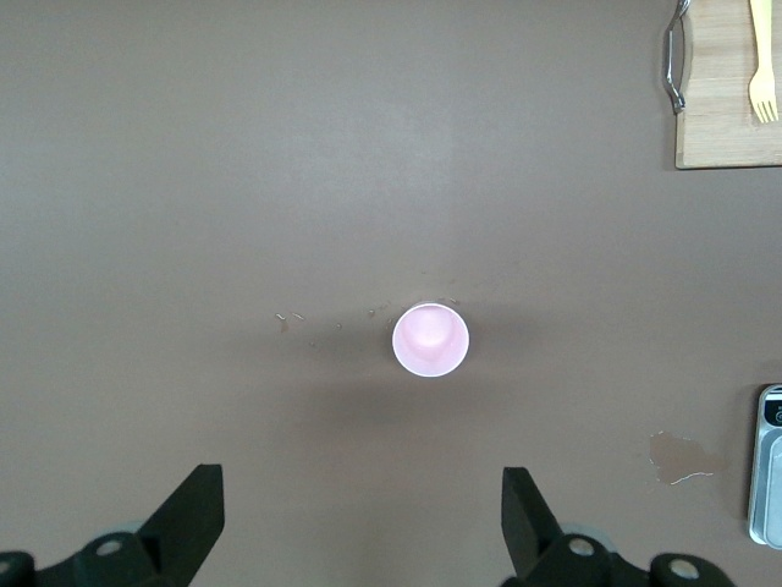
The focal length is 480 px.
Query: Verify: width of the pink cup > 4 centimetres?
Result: Yes
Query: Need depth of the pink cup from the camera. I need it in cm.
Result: 53.9 centimetres
